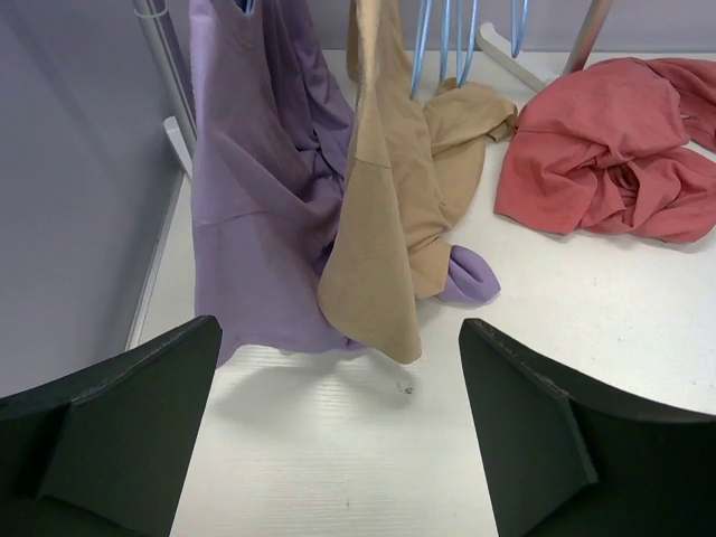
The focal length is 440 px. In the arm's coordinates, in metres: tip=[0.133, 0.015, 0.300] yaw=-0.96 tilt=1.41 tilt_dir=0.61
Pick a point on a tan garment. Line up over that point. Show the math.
Tan garment: at (416, 159)
Where the gripper would land: (351, 454)
Offset right in the picture ≈ 0.072 m
Offset up in the picture ≈ 0.298 m
Picture right, in the arm's axes = (cos(yaw), sin(yaw)) = (cos(-0.96), sin(-0.96)) = (0.574, -0.819)
Picture up, in the arm's axes = (-sin(yaw), cos(yaw)) = (0.819, 0.574)
Move = offset right × picture right + offset up × picture up = 0.072 × (0.574, -0.819) + 0.298 × (0.819, 0.574) = (0.285, 0.112) m
Goal = tip + move = (0.133, 0.015) + (0.285, 0.112) = (0.418, 0.127) m
Length of the move = √(0.285² + 0.112²) = 0.306 m
Lined up to begin with (within 0.02 m)? 0.306 ≥ 0.02, so no
